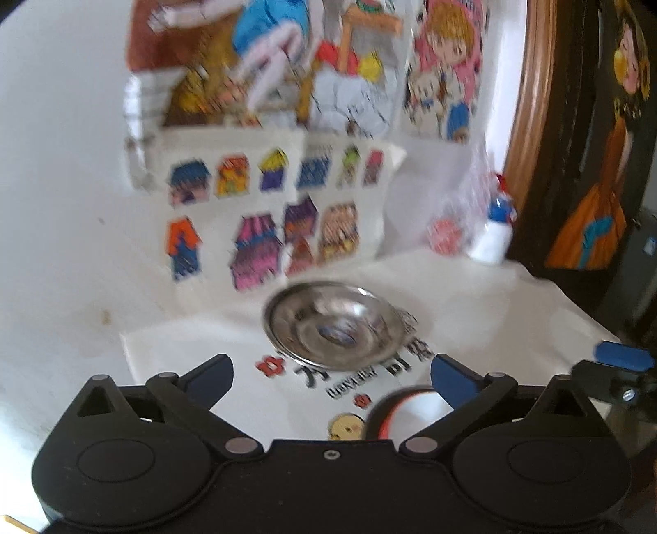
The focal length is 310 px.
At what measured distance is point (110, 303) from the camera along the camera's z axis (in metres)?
0.299

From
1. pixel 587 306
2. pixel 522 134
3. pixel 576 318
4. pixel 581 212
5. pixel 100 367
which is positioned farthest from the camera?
pixel 587 306

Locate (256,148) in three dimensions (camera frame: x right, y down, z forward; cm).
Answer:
(-8.6, -15.8, 32.7)

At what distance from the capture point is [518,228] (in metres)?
0.660

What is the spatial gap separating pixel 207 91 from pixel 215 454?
32.6 centimetres

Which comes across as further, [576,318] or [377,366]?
[576,318]

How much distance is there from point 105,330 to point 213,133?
0.271 metres

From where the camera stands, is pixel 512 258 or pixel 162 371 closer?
pixel 162 371

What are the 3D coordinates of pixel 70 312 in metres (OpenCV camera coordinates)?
(-0.309, 0.034, 0.265)

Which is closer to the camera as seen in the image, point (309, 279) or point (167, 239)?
point (167, 239)

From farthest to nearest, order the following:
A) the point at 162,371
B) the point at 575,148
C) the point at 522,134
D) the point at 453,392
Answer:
the point at 575,148
the point at 522,134
the point at 162,371
the point at 453,392

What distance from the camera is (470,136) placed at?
23.06 inches

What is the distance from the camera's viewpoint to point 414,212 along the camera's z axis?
589mm

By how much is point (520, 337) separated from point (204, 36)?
1.909 feet

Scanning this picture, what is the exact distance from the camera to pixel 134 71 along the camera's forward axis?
0.192m

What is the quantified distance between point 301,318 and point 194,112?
0.898 feet

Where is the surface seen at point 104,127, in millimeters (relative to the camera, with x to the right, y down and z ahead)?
(-218, -151, 206)

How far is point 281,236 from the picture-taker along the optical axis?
0.413 metres

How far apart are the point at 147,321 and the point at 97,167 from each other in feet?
0.662

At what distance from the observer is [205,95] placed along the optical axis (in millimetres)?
256

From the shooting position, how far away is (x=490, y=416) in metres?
0.068

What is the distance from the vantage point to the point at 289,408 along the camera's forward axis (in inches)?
11.37

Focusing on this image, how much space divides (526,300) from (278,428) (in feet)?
1.670
